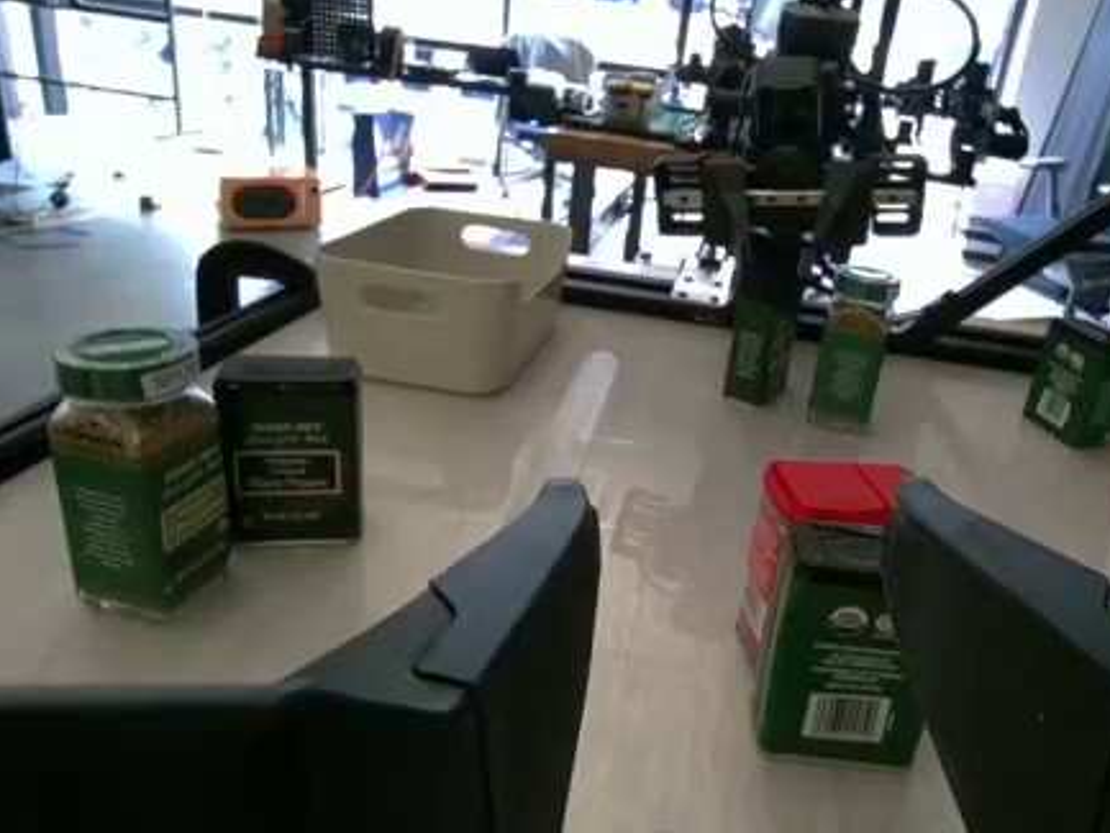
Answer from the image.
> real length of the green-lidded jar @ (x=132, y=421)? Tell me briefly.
I'd guess 5.0 inches.
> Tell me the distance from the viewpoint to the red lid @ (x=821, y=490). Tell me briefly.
It's 12.7 inches away.
